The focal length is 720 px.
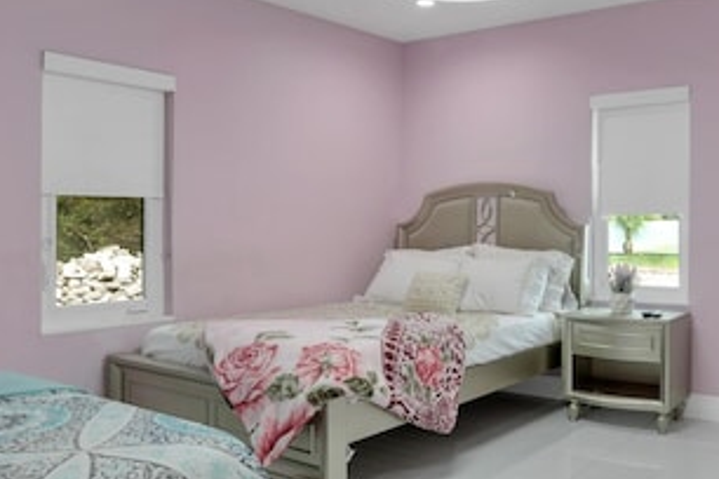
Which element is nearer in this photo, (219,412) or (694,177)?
(219,412)

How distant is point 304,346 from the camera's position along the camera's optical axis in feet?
10.5

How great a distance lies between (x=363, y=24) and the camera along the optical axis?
520 cm

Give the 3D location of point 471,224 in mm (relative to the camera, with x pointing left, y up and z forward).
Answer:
(-818, 110, 5158)

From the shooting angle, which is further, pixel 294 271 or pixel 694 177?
pixel 294 271

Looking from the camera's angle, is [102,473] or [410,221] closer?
[102,473]

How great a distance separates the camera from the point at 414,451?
3.89 metres

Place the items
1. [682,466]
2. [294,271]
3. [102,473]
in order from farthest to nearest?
[294,271]
[682,466]
[102,473]

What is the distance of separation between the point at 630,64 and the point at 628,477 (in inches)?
102

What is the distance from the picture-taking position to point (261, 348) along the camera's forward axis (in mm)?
3266

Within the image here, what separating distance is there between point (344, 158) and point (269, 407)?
2.50m

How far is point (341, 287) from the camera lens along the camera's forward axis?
17.3 ft

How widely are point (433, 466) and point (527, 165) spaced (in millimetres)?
2258

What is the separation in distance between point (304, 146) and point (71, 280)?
5.32 ft

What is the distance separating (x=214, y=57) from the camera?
4.53 m

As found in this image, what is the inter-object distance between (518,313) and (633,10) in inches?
81.8

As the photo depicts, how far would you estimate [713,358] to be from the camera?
404cm

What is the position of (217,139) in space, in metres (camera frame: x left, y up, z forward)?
(0.79, 0.59, 4.53)

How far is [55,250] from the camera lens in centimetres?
403

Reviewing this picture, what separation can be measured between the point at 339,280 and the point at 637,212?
2.14m

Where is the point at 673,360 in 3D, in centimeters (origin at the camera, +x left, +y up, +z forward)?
(-181, -70, 389)

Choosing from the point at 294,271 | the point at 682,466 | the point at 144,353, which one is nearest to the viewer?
the point at 682,466

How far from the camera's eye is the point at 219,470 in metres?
2.01
